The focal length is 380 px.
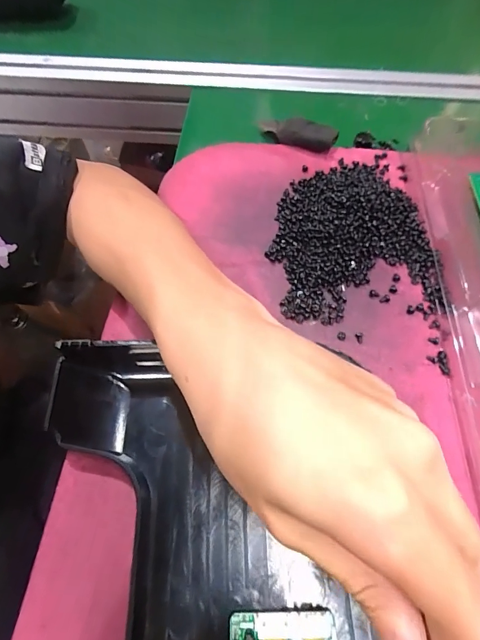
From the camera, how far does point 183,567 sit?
203 mm

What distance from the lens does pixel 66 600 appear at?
0.652ft

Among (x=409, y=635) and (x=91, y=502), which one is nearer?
(x=409, y=635)

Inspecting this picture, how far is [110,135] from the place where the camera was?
1.435ft

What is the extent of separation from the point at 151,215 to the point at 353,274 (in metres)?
0.144

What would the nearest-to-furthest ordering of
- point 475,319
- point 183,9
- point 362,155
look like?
point 475,319 < point 362,155 < point 183,9

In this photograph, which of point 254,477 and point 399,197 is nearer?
point 254,477

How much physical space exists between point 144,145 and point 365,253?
320mm

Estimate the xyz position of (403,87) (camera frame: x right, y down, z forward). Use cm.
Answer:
(16.6, -23.8, 35.9)

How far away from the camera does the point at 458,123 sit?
32.2 cm

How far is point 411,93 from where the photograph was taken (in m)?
0.357

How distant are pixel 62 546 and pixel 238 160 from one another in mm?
285

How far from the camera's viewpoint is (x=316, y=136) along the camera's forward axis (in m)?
0.304

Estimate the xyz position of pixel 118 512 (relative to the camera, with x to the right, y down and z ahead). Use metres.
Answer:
(-0.065, 0.099, 0.212)

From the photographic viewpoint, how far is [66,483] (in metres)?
0.217

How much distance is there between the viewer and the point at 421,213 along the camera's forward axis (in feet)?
0.900

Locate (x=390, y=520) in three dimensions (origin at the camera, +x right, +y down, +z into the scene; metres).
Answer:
(0.041, 0.053, 0.112)

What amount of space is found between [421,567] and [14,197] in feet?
0.898

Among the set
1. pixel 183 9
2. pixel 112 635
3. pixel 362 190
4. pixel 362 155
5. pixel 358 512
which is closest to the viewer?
pixel 358 512

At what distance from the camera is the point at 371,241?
10.69 inches

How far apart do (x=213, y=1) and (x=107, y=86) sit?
0.540 metres

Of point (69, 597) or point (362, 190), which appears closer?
point (69, 597)
